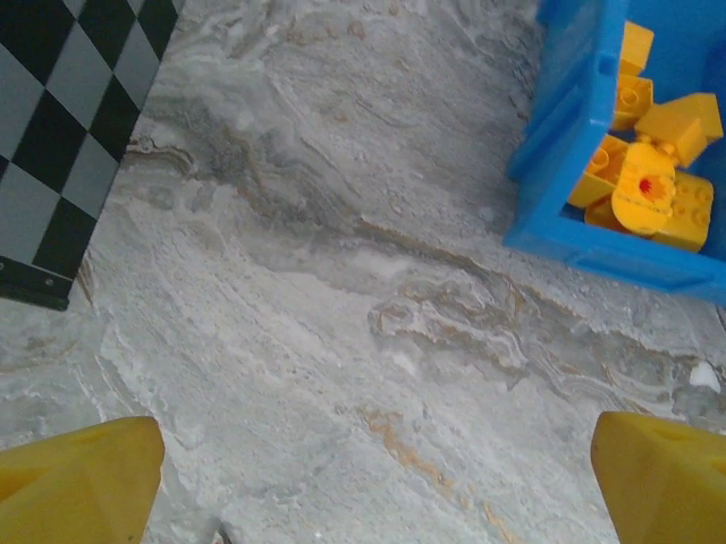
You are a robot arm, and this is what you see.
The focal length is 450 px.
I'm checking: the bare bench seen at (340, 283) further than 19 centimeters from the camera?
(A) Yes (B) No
(A) Yes

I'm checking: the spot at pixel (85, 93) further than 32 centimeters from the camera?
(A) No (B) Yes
(A) No

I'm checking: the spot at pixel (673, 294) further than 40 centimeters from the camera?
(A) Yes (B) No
(B) No

